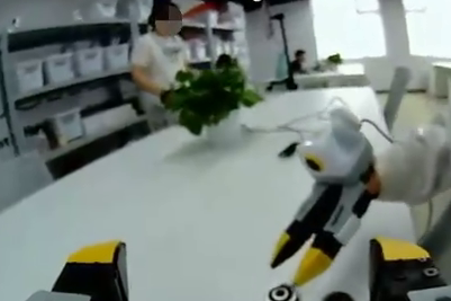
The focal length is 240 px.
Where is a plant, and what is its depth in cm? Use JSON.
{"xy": [207, 95], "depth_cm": 80.8}
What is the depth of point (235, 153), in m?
0.806
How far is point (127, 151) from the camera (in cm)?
103.9
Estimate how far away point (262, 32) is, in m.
5.030
